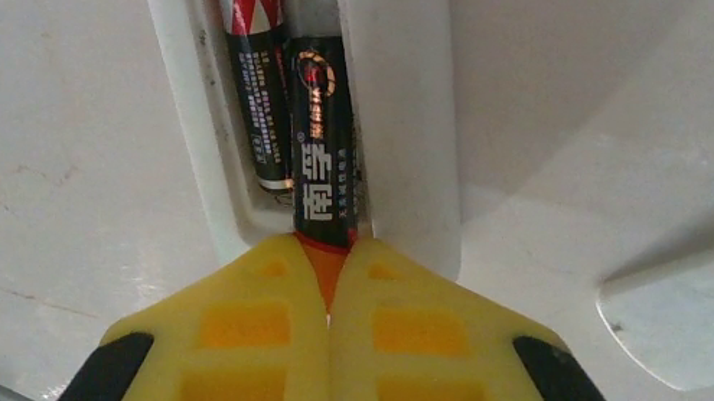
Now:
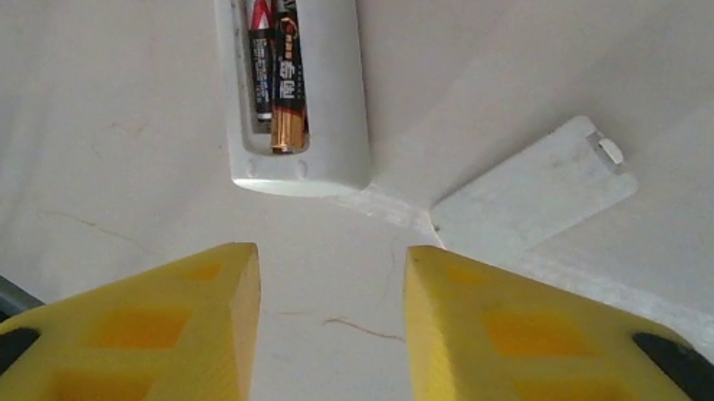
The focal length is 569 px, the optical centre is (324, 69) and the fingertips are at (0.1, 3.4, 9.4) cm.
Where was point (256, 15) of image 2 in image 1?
[240, 5]
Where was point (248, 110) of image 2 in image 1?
[241, 173]
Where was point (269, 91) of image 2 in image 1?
[280, 147]
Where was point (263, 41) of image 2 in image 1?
[260, 56]
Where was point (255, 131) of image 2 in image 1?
[258, 206]
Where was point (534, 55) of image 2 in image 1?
out of view
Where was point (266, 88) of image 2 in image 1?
[273, 141]
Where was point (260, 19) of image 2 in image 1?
[250, 14]
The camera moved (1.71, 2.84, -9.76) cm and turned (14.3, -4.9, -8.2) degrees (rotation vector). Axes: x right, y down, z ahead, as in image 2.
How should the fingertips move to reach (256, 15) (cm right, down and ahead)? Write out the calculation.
Match in image 1: (240, 5)
Lens distortion: small
Without the rotation = (240, 5) rotated by (-14.3, 4.9, 8.2) degrees = (289, 139)
Disparity in y = 139 − 15 = 124 px
Pixels from centre = 139 − 69 = 70 px
Depth = (focal length × move down − pixels from centre × move ahead) / disparity = (569 × 2.84 − 70 × (-9.76)) / 124 = (1615.96 − (-683.2)) / 124 = 2299.16 / 124 = 18.5 cm
Right of the camera = (x − centre x) × depth / focal length = (256 − 324) × 18.5 / 569 = -2.2 cm
Down from the camera = (y − centre y) × depth / focal length = (15 − 69) × 18.5 / 569 = -1.8 cm
Offset = (right, down, depth) − fingertips = (-2.2, -1.8, 18.5) − (0.1, 3.4, 9.4) = (-2.3, -5.2, 9.1) cm
Between the fingers? no
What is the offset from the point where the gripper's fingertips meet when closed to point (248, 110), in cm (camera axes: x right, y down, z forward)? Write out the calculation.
Match in image 1: (241, 173)
Lens distortion: small
Without the rotation = (241, 173) rotated by (-14.3, 4.9, 8.2) degrees = (260, 317)
Disparity in y = 317 − 110 = 207 px
Pixels from centre = 317 − 69 = 248 px
Depth = (focal length × move down − pixels from centre × move ahead) / disparity = (569 × 2.84 − 248 × (-9.76)) / 207 = (1615.96 − (-2420.48)) / 207 = 4036.44 / 207 = 19.5 cm
Right of the camera = (x − centre x) × depth / focal length = (248 − 324) × 19.5 / 569 = -2.6 cm
Down from the camera = (y − centre y) × depth / focal length = (110 − 69) × 19.5 / 569 = 1.4 cm
Offset = (right, down, depth) − fingertips = (-2.6, 1.4, 19.5) − (0.1, 3.4, 9.4) = (-2.7, -2.0, 10.1) cm
Between the fingers? no
